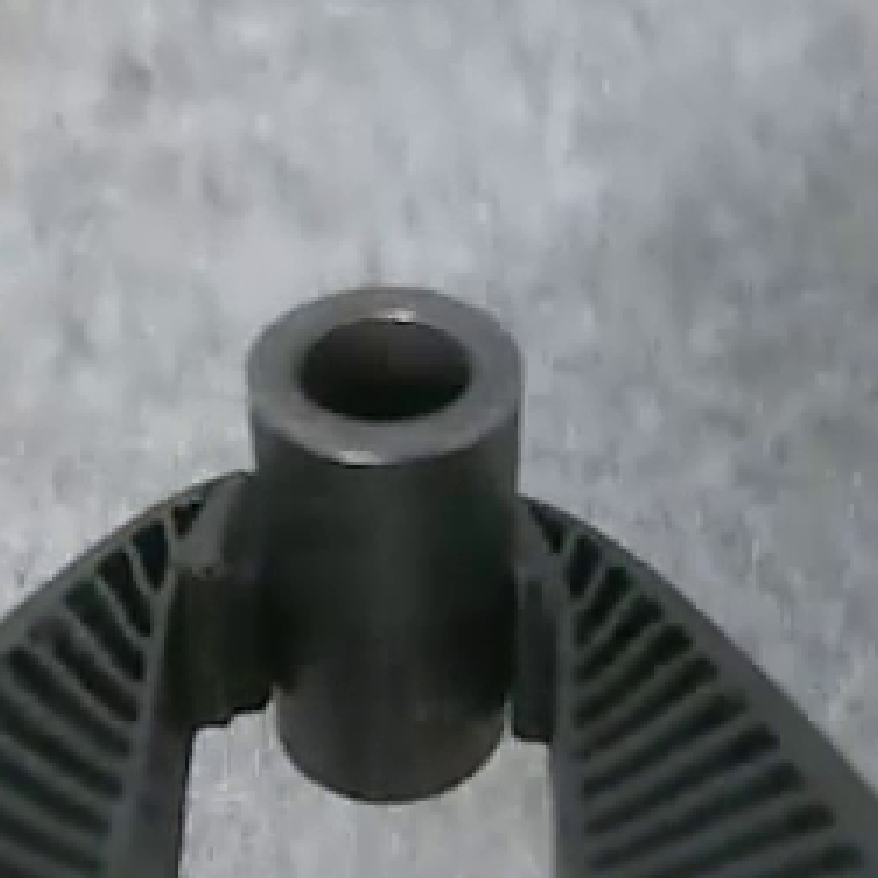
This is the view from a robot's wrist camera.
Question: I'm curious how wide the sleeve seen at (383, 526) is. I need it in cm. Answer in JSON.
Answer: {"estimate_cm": 2.3}

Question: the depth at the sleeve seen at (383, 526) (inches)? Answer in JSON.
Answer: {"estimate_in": 4.4}

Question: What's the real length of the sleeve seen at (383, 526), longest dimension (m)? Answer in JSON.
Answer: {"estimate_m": 0.042}

